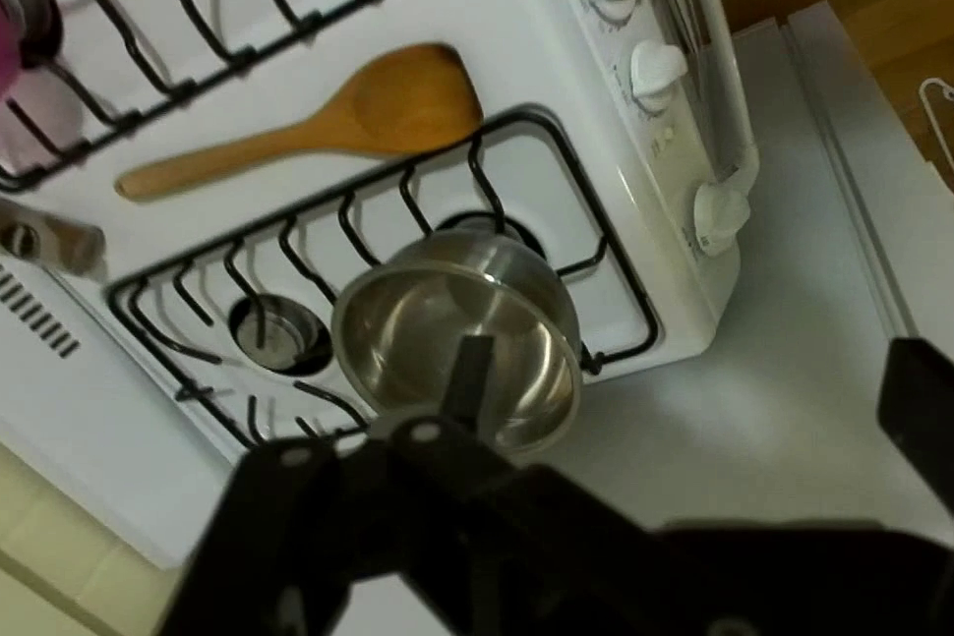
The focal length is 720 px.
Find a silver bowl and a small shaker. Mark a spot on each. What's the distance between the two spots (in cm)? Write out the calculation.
Silver bowl: pixel (416, 326), depth ~ 54.2 cm
Small shaker: pixel (33, 233), depth ~ 58.2 cm
Offset in the image plane ~ 32.4 cm
Depth offset = 58.2 - 54.2 = 4.0 cm
Straight-line distance = sqrt(offset in the image plane**2 + depth offset**2) = sqrt(32.4**2 + 4.0**2) = 32.6 cm
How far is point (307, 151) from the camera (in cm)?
52.1
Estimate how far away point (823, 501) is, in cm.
51.3
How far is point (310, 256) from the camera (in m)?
0.593
